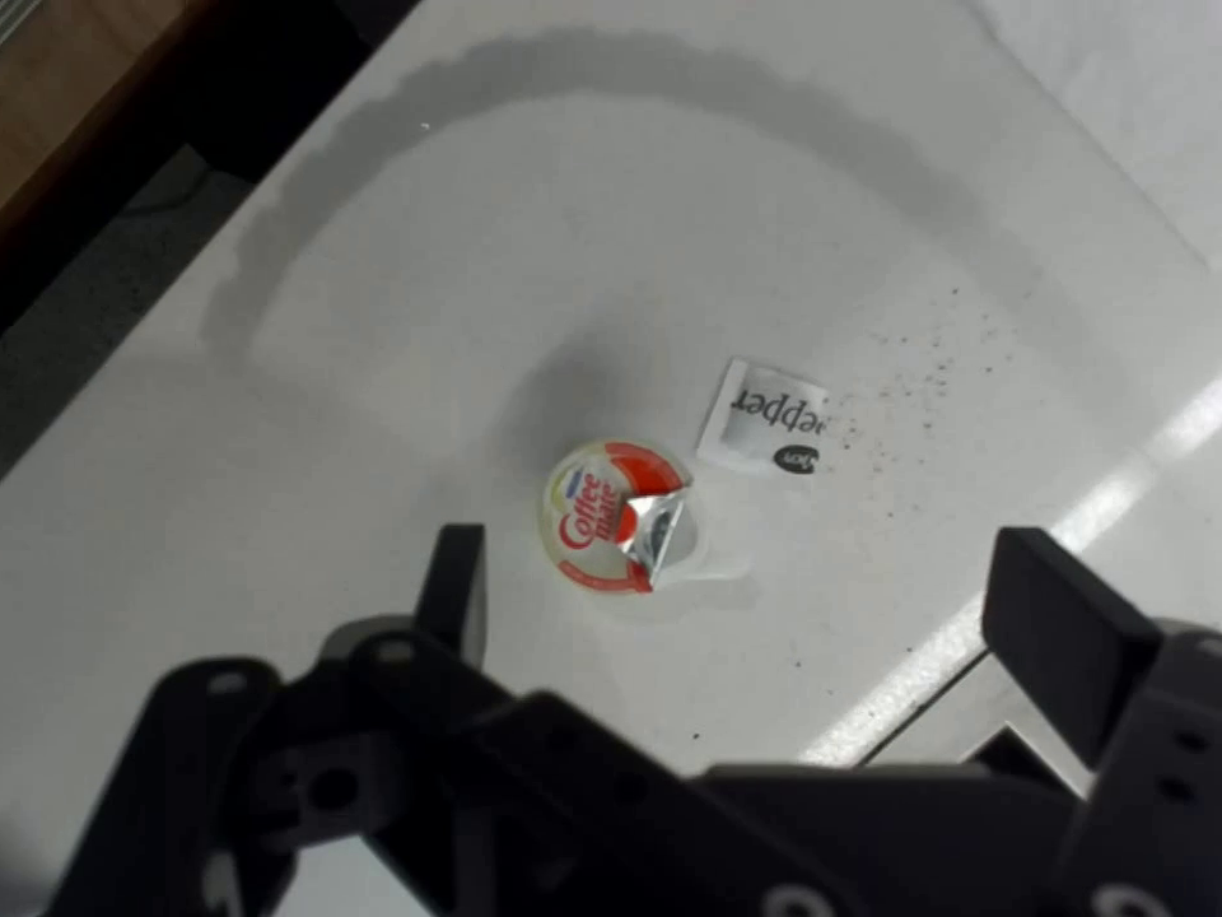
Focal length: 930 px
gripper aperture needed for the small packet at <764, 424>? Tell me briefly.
The small packet at <764, 424>: about 1.1 inches.
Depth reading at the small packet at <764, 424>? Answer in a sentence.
Its depth is about 8.9 inches.
